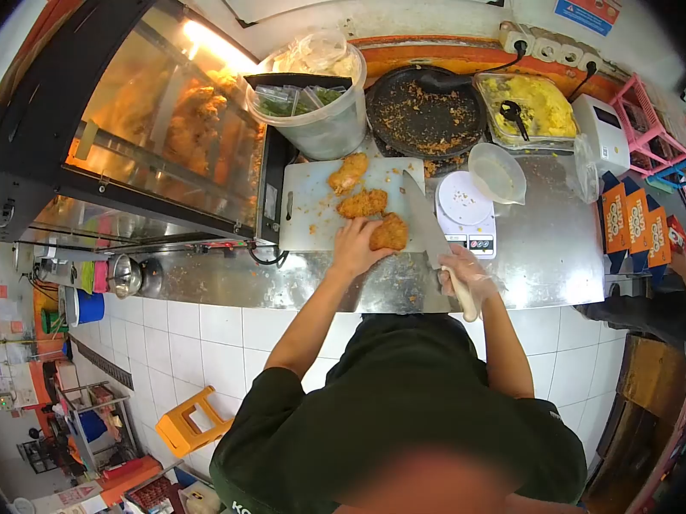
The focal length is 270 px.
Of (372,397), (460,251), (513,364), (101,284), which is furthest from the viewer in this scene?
(101,284)

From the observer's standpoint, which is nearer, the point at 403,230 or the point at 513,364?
the point at 513,364

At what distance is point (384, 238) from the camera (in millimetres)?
570

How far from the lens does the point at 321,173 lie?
63.8 cm

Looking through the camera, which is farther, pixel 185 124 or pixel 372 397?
pixel 185 124

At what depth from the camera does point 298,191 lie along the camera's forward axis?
64.6cm

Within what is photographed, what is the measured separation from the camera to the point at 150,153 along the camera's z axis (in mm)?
268

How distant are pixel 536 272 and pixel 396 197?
388 mm

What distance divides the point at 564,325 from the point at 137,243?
6.956 feet

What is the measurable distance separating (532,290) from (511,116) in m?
0.429

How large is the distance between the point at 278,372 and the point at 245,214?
1.101 feet

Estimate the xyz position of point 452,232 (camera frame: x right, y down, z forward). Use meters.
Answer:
(0.242, -0.055, 0.544)

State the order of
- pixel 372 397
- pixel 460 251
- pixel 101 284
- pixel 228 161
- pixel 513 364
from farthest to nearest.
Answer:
pixel 101 284
pixel 228 161
pixel 460 251
pixel 513 364
pixel 372 397

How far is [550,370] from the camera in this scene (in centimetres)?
112.7

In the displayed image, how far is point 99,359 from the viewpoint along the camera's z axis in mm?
2266

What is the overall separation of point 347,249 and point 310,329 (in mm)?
164

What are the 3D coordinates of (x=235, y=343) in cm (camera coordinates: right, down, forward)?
(-73.6, 59.7, 164.7)

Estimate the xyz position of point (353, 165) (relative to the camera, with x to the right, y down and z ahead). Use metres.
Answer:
(0.026, -0.216, 0.598)

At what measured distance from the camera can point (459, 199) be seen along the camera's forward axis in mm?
535

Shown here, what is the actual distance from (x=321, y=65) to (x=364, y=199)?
1.036 feet

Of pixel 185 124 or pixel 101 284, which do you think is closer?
pixel 185 124

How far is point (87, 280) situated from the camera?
3.031ft

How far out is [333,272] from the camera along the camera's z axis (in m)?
0.507
